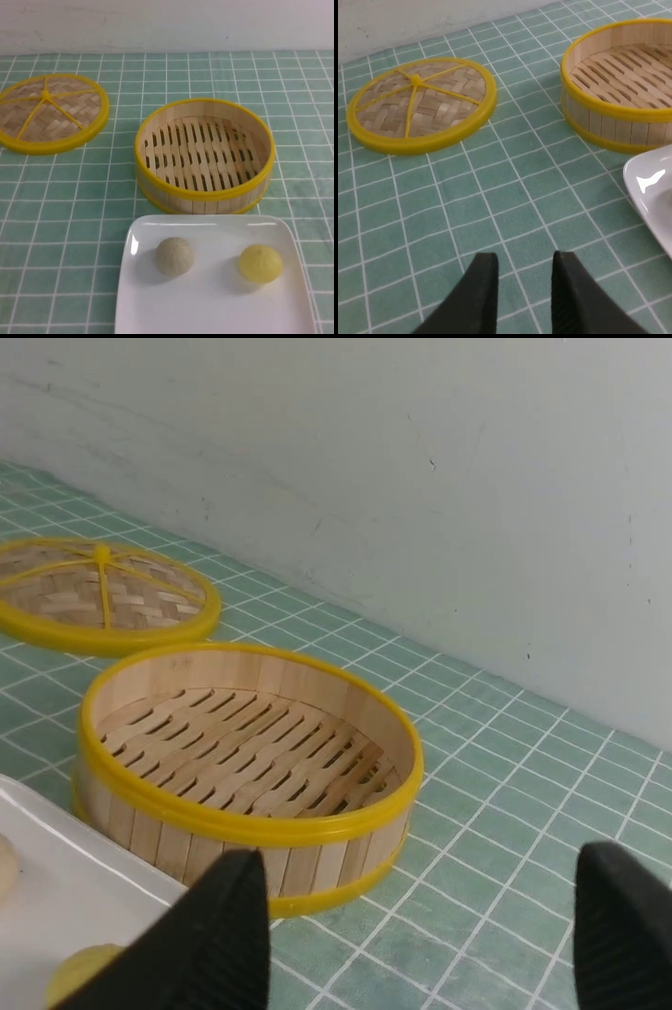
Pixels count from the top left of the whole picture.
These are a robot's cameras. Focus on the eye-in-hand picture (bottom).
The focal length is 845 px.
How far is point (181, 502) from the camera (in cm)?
101.1
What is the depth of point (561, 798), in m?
0.698
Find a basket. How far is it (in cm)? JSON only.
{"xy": [248, 822], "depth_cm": 46.5}
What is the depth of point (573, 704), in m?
0.851
